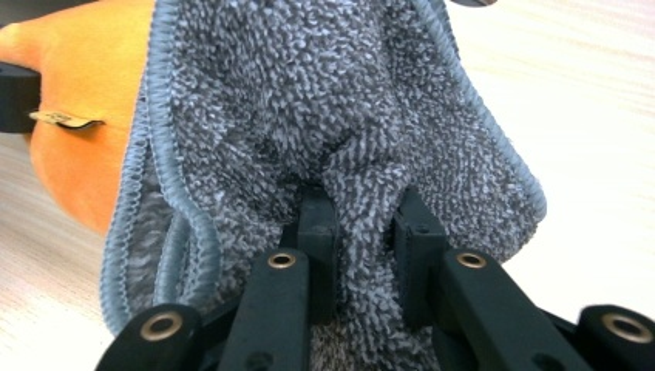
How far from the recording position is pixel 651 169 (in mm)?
195

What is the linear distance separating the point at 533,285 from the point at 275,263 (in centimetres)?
14.7

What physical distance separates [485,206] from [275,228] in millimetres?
67

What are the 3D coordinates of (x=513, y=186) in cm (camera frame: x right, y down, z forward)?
(6.1, 0.0, 10.9)

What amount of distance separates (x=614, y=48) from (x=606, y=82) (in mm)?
42

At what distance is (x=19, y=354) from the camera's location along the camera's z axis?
0.15m

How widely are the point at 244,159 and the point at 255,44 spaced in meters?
0.03

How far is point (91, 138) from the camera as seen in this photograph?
0.10 m

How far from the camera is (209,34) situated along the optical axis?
0.08 m

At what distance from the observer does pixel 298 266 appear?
2.73 inches

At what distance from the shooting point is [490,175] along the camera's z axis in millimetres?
108

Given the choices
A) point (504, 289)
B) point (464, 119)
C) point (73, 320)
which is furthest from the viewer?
point (73, 320)

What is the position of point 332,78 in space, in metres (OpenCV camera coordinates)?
(0.002, -0.027, 0.083)

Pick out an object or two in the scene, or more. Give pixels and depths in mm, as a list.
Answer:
- cloth (340,116): 85 mm
- toy (85,116): 96 mm

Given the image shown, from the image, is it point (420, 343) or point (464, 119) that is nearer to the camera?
point (420, 343)

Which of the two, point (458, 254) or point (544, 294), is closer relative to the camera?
point (458, 254)

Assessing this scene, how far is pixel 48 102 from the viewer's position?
0.10m

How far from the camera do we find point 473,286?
2.48 inches
